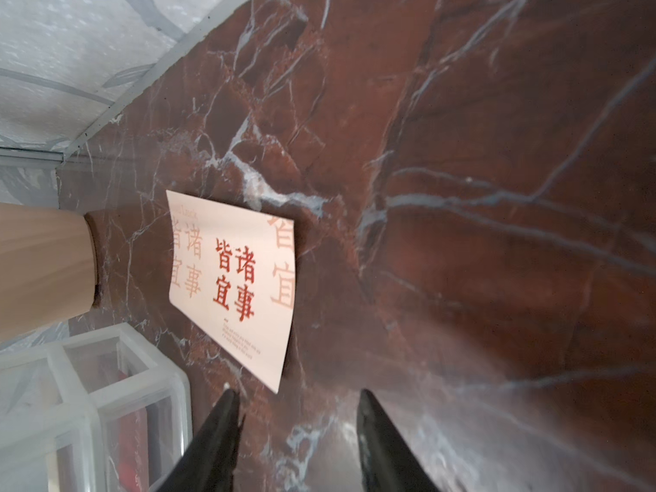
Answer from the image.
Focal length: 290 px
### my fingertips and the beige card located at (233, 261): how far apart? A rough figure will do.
11 centimeters

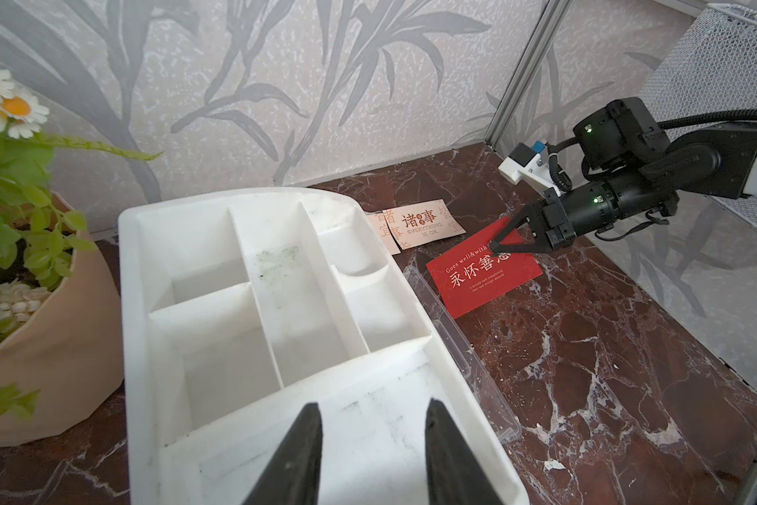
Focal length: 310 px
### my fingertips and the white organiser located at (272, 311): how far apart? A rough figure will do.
15 centimeters

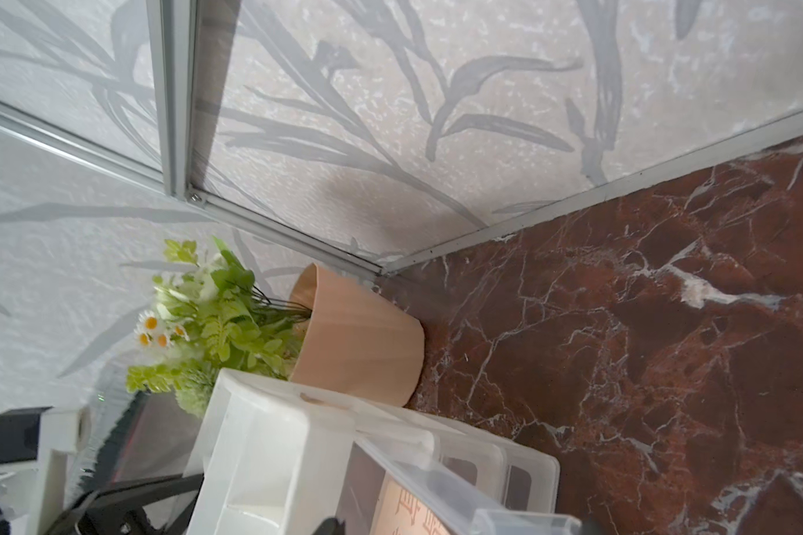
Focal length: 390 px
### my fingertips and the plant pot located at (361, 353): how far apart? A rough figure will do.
44 centimeters

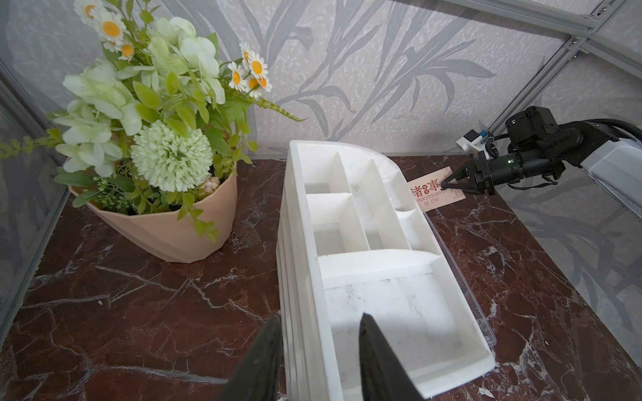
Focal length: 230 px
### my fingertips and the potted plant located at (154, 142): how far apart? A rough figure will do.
20 centimeters

